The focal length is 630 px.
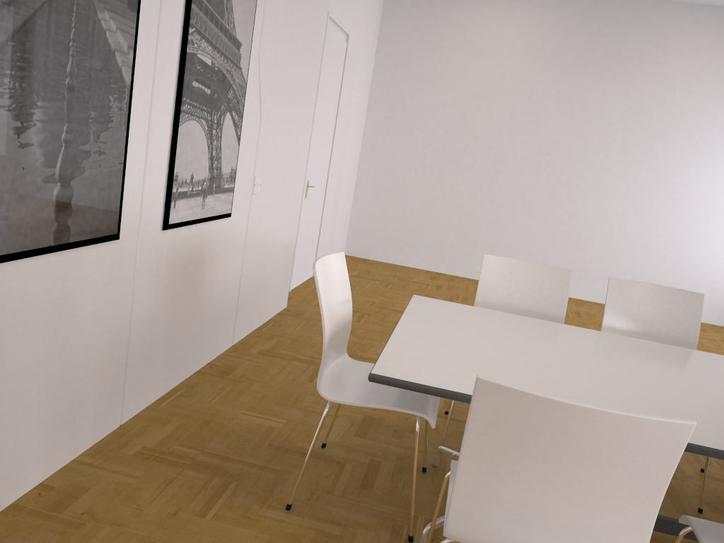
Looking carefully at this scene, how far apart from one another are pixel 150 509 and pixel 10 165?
4.20 feet

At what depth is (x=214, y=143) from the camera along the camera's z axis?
3.19 m

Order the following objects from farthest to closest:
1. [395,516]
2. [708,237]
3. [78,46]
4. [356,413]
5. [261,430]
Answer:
[708,237], [356,413], [261,430], [395,516], [78,46]

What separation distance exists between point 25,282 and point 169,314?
1087 mm

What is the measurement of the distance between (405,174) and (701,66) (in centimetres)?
352

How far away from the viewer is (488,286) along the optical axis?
11.1 feet

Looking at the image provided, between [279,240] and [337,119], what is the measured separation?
208 centimetres

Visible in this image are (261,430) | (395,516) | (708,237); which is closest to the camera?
(395,516)

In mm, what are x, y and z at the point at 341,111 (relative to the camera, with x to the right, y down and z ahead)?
(-209, -1527, 6511)

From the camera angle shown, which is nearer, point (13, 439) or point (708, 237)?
point (13, 439)

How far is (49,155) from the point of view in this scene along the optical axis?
2009mm

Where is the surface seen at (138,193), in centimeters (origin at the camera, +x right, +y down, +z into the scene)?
(-93, -27, 261)

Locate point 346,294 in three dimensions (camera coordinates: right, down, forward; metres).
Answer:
(-0.07, 0.16, 2.70)

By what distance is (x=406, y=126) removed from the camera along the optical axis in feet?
25.3

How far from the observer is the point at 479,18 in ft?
24.2

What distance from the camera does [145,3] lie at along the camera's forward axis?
2401mm

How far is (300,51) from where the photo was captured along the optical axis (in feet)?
14.1

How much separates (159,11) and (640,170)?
20.5 ft

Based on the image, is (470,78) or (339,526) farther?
(470,78)

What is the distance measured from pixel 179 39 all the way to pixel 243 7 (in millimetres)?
659

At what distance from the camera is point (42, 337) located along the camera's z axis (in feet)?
7.11

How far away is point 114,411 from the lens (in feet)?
9.02

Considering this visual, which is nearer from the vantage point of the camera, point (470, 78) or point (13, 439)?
point (13, 439)
